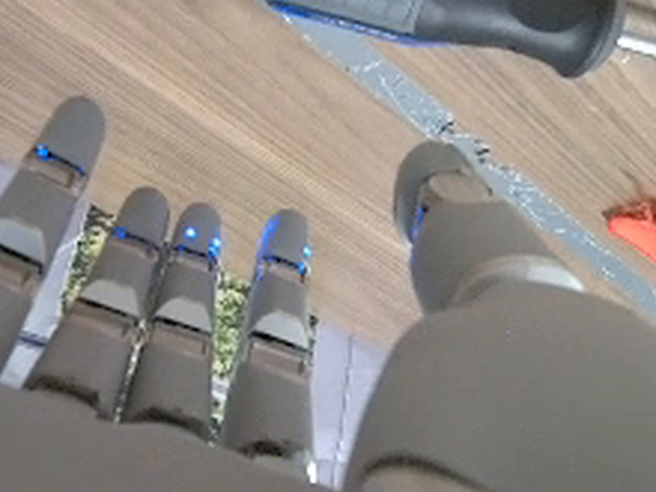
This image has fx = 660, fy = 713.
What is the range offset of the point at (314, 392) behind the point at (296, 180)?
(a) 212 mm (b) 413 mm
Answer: (a)
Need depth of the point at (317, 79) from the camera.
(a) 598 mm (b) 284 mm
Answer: (b)
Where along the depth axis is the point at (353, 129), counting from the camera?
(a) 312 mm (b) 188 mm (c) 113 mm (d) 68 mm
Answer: (a)
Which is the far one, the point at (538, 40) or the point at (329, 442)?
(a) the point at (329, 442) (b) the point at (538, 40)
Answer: (a)
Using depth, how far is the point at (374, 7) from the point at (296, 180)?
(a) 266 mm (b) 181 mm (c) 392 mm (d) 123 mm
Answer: (b)
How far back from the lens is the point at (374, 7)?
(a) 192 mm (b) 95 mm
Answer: (a)
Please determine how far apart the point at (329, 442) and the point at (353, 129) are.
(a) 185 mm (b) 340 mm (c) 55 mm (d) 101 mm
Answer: (b)
